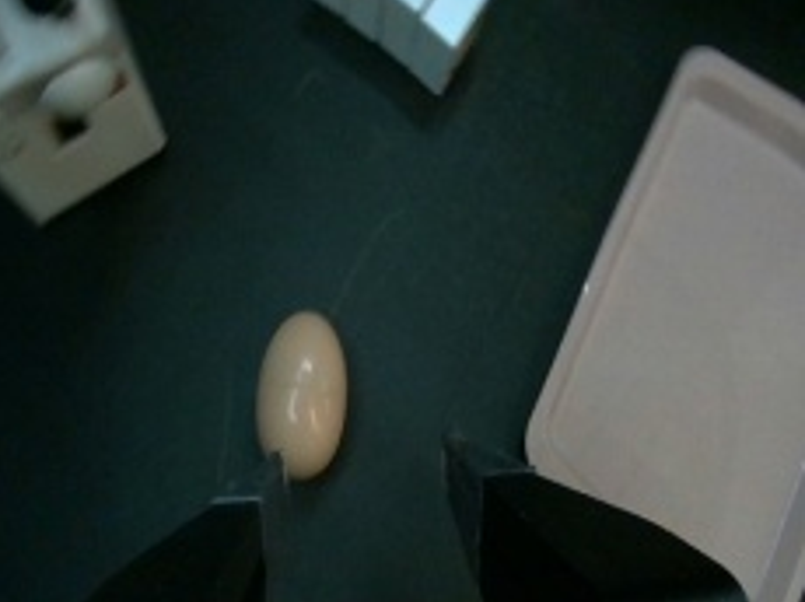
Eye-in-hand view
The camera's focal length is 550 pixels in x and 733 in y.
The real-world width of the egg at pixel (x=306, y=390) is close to 4 cm.
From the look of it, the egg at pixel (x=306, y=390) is 24 cm from the camera.
